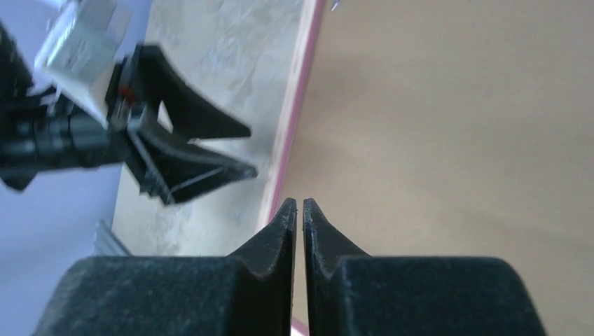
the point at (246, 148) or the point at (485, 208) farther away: the point at (246, 148)
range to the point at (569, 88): 187 mm
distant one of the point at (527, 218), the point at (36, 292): the point at (36, 292)
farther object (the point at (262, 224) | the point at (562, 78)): the point at (262, 224)
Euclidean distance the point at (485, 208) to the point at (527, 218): 24 mm
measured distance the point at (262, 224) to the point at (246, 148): 93 mm
